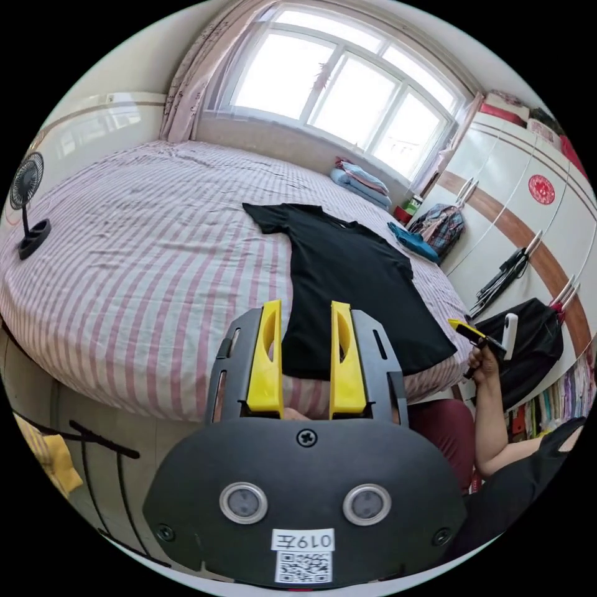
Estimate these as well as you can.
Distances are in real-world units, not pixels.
How far is point (405, 235) away from point (291, 275)? Reply in plain English.

Roughly 138.7 cm.

I need to know which of point (291, 275) and point (394, 241) is farther from the camera. Reply in plain English.

Point (394, 241), it's more distant.

Is the separation between point (405, 235) and the camera under 300 cm? (yes/no)

Yes.

How far is point (222, 221) from me, looking through this camera? Reply in plain English.

Roughly 60.9 cm.

